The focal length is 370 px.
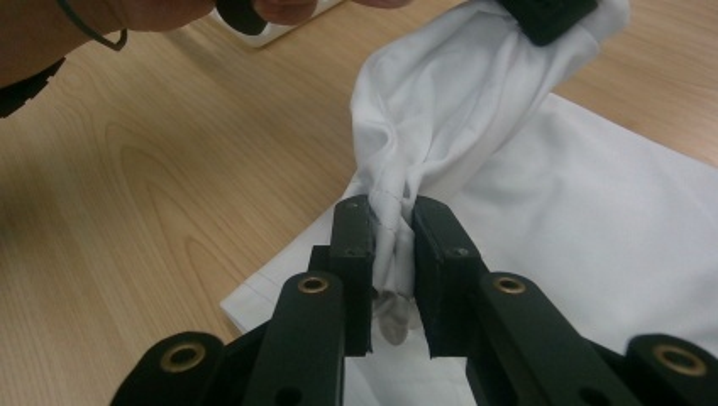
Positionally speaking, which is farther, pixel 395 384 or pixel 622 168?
pixel 622 168

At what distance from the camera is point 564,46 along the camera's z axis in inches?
5.65

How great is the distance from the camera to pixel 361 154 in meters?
0.12

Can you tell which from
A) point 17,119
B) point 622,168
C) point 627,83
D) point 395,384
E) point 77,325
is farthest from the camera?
point 17,119

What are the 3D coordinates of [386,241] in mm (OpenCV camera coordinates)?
(7, 10, 92)

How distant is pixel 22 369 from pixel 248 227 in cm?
11.0

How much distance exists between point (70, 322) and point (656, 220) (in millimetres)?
277

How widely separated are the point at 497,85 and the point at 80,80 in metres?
0.29

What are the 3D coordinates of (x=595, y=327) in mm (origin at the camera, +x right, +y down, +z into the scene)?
(96, 51, 148)

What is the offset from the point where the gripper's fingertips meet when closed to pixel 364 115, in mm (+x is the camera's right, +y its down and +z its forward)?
(-6, -38, 23)

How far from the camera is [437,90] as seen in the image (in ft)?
0.48

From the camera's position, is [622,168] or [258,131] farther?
[258,131]

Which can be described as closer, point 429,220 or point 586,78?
point 429,220

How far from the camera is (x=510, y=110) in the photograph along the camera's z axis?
0.14 meters

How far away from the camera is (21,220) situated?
202mm

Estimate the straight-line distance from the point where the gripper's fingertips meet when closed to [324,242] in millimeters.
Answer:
72

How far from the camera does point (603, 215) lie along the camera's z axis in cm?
17.5

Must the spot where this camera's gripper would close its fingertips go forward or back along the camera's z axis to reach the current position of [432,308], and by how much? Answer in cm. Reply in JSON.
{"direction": "back", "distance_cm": 3.6}

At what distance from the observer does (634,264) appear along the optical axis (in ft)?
0.53

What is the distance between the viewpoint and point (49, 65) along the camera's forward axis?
188mm

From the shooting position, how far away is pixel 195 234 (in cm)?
18.8

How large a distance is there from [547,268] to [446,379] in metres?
0.07

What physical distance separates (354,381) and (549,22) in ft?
0.51

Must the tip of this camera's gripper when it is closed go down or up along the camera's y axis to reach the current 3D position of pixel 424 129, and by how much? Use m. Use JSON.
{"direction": "up", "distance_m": 0.033}

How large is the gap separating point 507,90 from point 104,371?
201mm

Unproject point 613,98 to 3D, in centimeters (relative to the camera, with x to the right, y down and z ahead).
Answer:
(15.2, -6.2, 21.7)

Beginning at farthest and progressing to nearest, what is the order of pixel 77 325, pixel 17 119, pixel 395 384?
pixel 17 119
pixel 77 325
pixel 395 384
